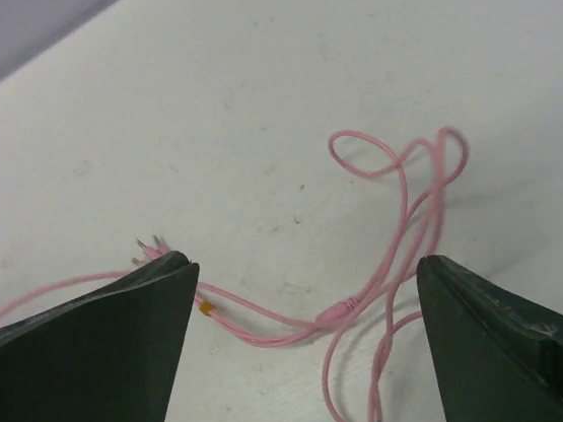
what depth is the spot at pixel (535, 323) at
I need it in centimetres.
About 8.2 centimetres from the camera.

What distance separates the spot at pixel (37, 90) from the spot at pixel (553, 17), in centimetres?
Just about 55.7 centimetres.

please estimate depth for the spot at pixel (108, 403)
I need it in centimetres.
Around 9.2 centimetres.

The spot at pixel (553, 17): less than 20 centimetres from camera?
No

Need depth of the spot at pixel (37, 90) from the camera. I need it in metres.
It's about 0.550 metres away.

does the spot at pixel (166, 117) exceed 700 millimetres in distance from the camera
No

